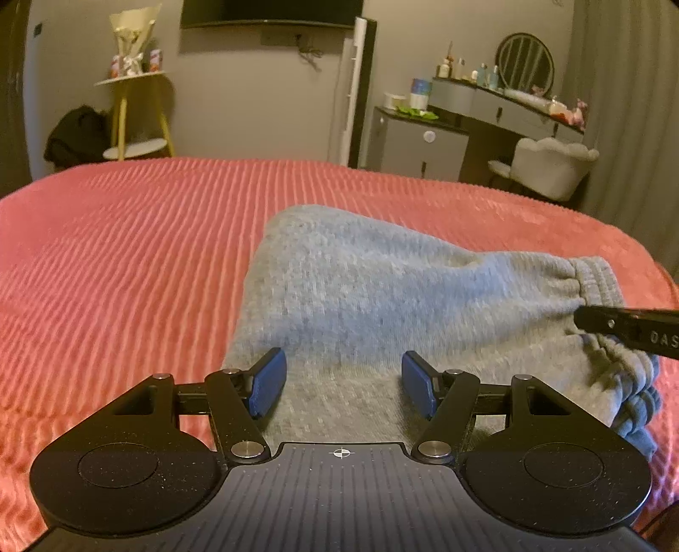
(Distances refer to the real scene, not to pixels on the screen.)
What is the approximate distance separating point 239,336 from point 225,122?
1830 millimetres

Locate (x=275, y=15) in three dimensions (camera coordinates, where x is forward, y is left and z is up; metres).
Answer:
(1.178, 0.340, 1.375)

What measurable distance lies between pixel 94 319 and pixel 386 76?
171.8cm

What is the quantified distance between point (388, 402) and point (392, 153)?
1387 mm

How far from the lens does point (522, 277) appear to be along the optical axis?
0.708ft

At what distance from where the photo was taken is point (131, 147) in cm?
137.8

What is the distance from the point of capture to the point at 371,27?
1122 millimetres

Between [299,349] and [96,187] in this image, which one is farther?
[96,187]

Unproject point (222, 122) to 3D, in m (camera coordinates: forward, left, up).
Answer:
(1.585, 0.692, 0.925)

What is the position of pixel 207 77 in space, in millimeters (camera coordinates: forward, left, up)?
(1408, 761, 1162)

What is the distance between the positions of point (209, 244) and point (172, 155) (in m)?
1.715

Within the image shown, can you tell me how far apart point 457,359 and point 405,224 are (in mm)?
259

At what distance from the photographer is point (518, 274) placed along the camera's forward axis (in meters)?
0.216

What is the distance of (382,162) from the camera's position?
1.378 metres

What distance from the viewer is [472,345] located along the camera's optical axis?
0.171 metres

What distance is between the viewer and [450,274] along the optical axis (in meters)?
0.199

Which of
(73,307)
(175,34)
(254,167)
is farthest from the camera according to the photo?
(175,34)

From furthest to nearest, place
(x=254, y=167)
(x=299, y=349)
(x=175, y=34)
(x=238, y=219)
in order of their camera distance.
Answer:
(x=175, y=34) > (x=254, y=167) > (x=238, y=219) > (x=299, y=349)

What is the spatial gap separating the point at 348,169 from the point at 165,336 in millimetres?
446

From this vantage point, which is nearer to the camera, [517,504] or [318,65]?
[517,504]

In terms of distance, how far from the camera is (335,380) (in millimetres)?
147

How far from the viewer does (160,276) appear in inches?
10.13

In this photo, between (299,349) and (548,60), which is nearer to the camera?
(299,349)
